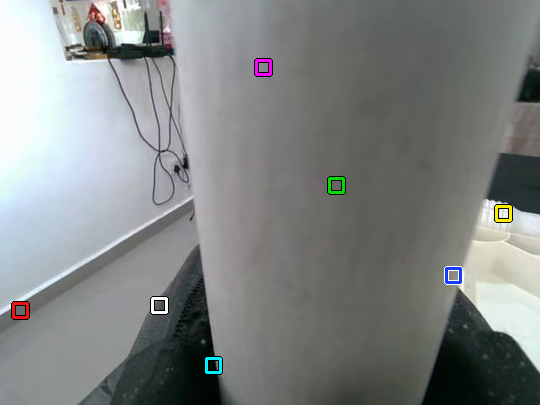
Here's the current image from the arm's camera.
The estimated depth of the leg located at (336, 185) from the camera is 0.05 meters.
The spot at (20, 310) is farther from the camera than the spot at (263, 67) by 0.98 meters.
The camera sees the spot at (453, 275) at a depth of 0.06 meters.
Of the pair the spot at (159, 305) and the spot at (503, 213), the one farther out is the spot at (503, 213).
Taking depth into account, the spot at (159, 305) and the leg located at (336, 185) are 0.04 meters apart.
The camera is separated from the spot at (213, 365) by 0.06 meters.
